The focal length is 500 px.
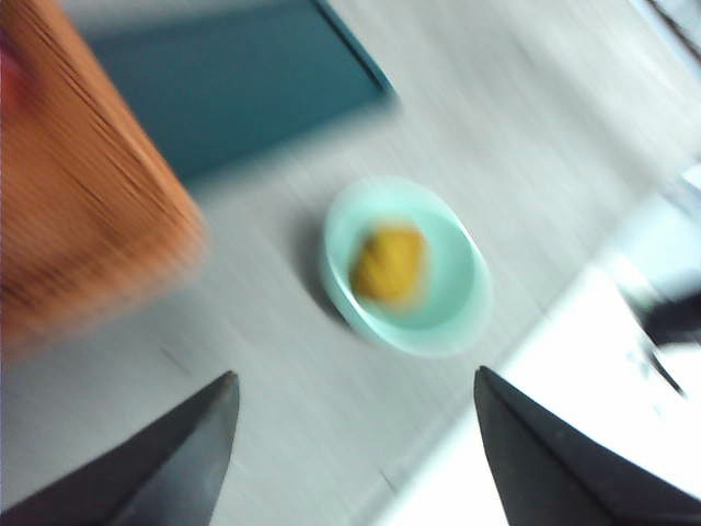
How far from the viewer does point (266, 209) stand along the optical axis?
0.373 meters

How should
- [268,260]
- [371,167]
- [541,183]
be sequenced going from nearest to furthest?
[268,260] < [371,167] < [541,183]

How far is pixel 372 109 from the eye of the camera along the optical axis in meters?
0.463

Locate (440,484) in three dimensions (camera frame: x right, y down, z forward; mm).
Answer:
(57, 154, 348)

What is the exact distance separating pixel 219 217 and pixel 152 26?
17.0 cm

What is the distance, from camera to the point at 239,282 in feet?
1.122

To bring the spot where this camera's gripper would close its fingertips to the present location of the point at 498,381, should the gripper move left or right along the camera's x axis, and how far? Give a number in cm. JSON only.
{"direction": "right", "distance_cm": 3.0}

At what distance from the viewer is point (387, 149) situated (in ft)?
1.483

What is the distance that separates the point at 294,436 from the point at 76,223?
0.620 ft

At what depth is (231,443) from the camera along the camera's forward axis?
0.382 ft

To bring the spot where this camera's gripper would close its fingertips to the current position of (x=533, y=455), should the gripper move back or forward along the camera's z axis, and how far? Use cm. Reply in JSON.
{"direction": "back", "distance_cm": 3.5}

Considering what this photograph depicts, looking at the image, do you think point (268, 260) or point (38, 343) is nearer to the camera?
point (38, 343)

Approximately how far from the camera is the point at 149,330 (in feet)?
0.999

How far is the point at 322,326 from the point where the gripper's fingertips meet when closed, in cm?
23.5

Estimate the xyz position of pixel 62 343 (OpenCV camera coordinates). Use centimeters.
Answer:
(-16.7, 4.5, 28.2)

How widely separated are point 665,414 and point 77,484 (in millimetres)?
528

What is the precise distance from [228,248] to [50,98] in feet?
0.453

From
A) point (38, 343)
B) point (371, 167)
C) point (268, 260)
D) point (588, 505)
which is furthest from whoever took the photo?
point (371, 167)

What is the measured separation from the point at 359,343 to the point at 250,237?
0.111 meters

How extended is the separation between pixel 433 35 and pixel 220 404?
538mm

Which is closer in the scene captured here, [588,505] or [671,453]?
[588,505]

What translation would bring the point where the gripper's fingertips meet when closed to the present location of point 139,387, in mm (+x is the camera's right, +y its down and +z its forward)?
(-128, 42, 167)

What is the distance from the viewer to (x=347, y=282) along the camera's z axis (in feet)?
1.186

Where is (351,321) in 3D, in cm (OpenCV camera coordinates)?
(-0.6, 4.2, 35.8)

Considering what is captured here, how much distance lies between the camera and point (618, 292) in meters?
0.511

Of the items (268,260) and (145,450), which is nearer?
(145,450)

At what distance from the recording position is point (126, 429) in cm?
27.9
